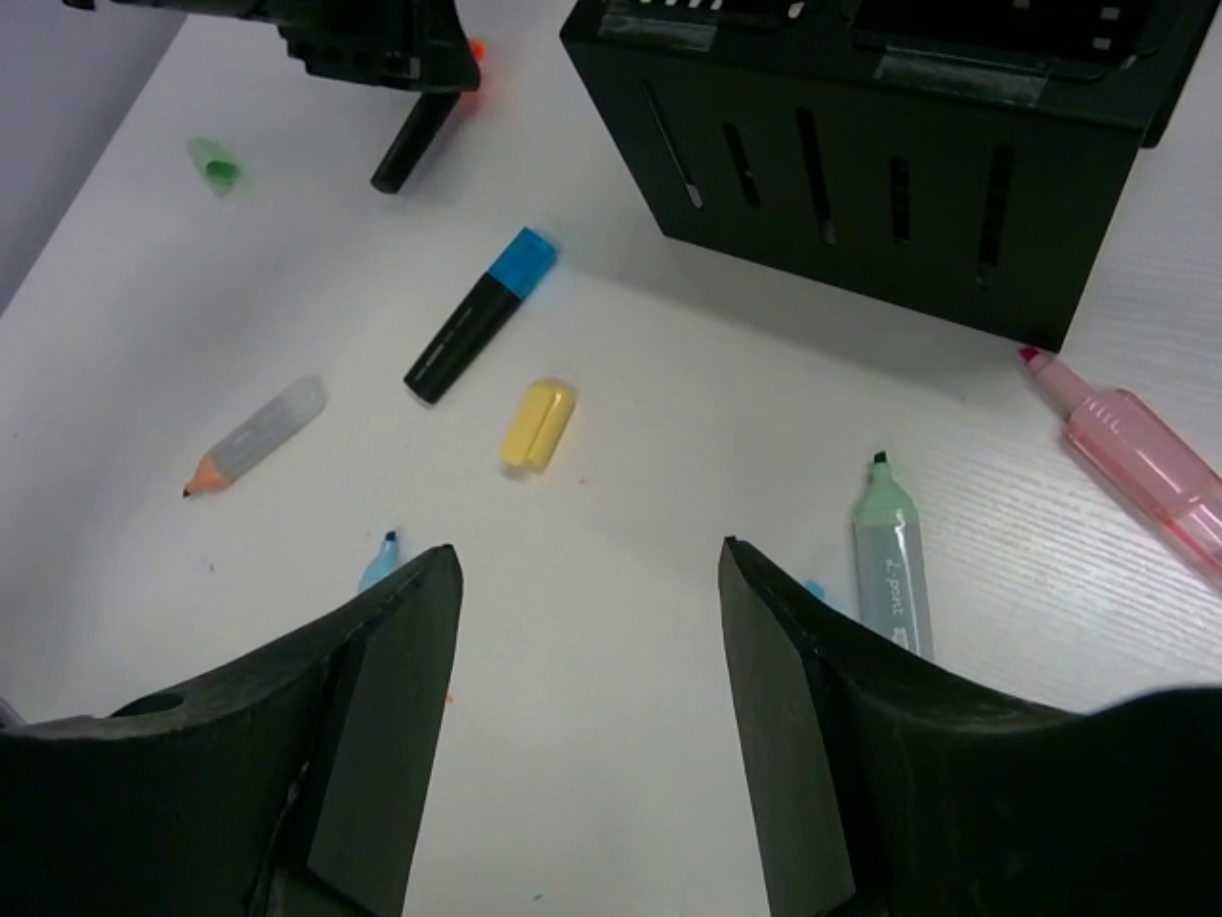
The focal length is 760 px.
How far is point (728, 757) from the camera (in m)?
0.293
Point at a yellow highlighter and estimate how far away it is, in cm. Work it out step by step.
Location: (548, 402)
Edge pixels: (519, 467), (557, 383)
Span in pixels = √((557 - 519)² + (467 - 383)²) = 92 px
Actual span ≈ 4.4 cm
Depth = focal length × actual span / span in pixels = 760 × 4.4 / 92 = 36.3 cm
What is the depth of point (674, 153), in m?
0.304
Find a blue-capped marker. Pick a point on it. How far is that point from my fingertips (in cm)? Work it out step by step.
Where the fingertips would meet: pixel (588, 561), depth ≈ 14.9 cm
Blue-capped marker: pixel (527, 258), depth ≈ 39.0 cm
Ahead = object depth - fingertip depth = 39.0 - 14.9 = 24.1 cm
Right of the fingertips ≈ -4.0 cm
Down from the fingertips ≈ -12.5 cm
Distance = √(ahead² + right² + down²) = √(24.1² + (-4.0)² + (-12.5)²) = 27.4 cm
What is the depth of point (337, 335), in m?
0.441
